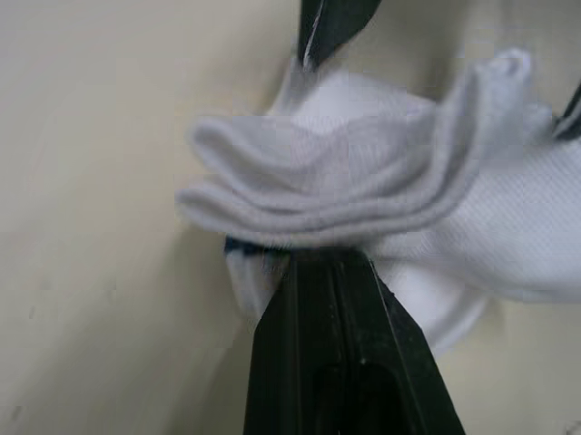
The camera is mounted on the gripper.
If I'm looking through this camera, how far away is point (211,304)? Answer in inches.
Answer:
3.9 inches
Please tell me the depth of point (136,319) as seen from the camera. Answer in inches.
Answer:
3.9 inches
What's the camera's distance to point (97,388)? Answer in inches.
Answer:
3.5 inches
